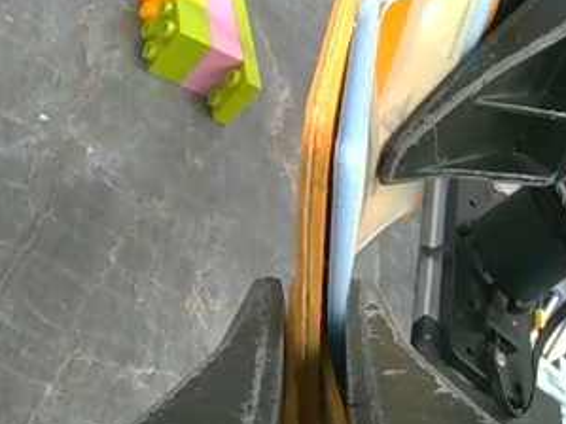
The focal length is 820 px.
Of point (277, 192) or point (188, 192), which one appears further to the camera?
point (277, 192)

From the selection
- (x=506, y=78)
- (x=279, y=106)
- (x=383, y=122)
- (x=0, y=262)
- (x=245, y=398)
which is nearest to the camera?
(x=245, y=398)

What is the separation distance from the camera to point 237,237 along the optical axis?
395 millimetres

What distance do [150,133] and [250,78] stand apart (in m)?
0.063

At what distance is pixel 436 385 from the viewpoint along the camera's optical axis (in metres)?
0.095

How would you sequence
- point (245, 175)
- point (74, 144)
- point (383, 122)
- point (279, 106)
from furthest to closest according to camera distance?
point (279, 106), point (245, 175), point (74, 144), point (383, 122)

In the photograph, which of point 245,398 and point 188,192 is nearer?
point 245,398

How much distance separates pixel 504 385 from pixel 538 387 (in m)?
0.048

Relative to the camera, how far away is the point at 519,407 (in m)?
0.452

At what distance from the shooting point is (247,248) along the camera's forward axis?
0.394 metres

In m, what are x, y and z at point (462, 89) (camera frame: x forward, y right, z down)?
(0.214, 0.048, -0.032)

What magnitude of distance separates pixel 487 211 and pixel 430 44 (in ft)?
1.098

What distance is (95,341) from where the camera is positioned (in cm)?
31.0

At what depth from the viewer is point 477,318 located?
47.4cm

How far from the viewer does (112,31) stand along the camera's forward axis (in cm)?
42.8

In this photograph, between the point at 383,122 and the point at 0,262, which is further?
the point at 0,262

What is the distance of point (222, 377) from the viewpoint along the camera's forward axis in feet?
0.319

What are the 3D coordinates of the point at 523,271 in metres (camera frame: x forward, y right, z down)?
(0.487, 0.145, 0.036)

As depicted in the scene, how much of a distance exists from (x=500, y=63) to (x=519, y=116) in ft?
0.109

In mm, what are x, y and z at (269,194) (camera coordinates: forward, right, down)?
(433, -6, -10)

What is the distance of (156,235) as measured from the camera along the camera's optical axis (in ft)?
1.189

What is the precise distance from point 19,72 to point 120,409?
15.9cm
